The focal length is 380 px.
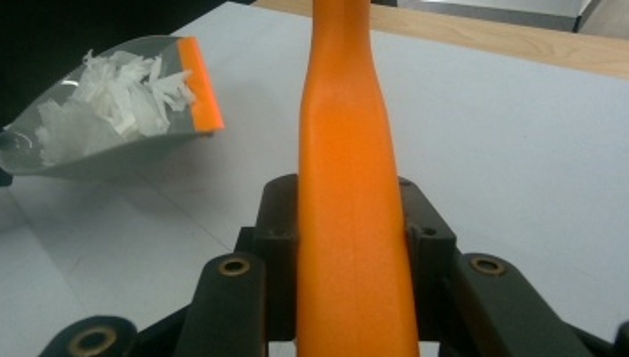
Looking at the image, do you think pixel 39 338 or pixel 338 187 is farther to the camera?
pixel 39 338

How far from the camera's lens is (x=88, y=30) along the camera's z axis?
2.804ft

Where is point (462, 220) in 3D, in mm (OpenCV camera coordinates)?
(94, 27, 243)

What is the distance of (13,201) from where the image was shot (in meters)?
0.337

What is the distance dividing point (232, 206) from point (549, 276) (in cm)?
20.7

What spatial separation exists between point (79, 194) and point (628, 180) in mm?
412

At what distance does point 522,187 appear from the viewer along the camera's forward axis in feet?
0.831

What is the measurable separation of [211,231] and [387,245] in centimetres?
21.4

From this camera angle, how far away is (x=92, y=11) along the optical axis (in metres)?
0.839

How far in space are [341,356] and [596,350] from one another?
0.042 m

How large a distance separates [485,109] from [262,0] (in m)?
0.437

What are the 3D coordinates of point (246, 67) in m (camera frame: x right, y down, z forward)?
(-0.077, -0.125, 0.430)

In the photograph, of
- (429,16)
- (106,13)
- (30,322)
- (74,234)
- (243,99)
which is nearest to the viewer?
(30,322)

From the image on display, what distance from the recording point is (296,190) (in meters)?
0.100

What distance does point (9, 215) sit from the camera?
1.062 feet

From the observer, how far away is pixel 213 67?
44.5 centimetres

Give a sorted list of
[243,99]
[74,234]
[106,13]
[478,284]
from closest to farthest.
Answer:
1. [478,284]
2. [74,234]
3. [243,99]
4. [106,13]

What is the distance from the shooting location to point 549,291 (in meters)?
0.203

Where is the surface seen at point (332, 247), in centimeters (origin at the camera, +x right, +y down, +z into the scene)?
(0.4, 1.4, 8.0)

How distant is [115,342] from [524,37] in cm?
46.6

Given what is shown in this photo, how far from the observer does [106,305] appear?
244 mm

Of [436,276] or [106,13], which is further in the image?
[106,13]
